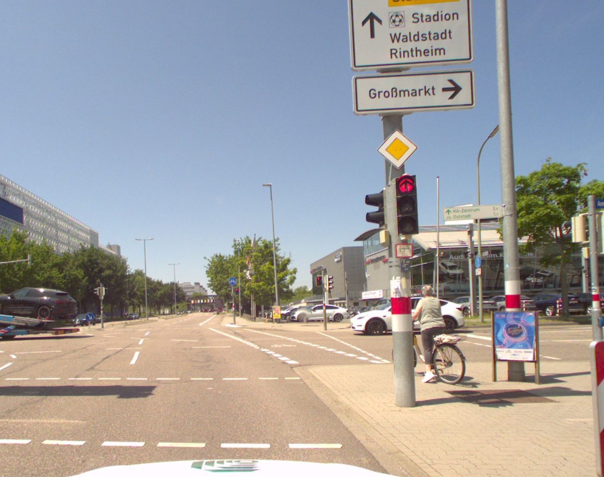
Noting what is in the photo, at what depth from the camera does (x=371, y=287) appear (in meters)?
63.9

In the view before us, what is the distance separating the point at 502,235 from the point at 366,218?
65.3ft

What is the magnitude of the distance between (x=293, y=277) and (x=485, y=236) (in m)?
26.2

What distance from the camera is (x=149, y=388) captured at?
6.95 meters

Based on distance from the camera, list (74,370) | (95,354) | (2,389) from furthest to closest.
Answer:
1. (95,354)
2. (74,370)
3. (2,389)

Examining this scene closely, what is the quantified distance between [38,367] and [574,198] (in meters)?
26.5

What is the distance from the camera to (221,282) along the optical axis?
65471 millimetres

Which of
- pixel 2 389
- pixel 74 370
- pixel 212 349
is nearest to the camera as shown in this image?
pixel 2 389

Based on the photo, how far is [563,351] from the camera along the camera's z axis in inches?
490

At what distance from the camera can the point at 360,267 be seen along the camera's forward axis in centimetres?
7856

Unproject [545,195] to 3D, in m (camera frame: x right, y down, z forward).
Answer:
(11.45, -1.79, 23.43)

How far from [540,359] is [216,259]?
189ft

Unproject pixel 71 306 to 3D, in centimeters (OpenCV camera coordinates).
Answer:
(-1186, 332, 1936)

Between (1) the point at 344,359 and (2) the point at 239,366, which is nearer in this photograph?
(2) the point at 239,366

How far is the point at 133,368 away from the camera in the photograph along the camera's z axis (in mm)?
9187

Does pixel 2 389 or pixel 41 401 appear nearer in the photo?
pixel 41 401

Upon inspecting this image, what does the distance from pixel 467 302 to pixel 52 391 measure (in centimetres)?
1714

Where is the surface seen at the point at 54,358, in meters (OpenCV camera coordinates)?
(-7.28, 3.43, 10.79)

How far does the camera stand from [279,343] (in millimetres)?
15026

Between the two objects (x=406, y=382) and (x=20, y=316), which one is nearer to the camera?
(x=406, y=382)

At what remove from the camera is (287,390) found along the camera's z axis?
6924mm

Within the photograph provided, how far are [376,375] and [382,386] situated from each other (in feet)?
3.69

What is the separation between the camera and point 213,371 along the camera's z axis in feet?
28.9
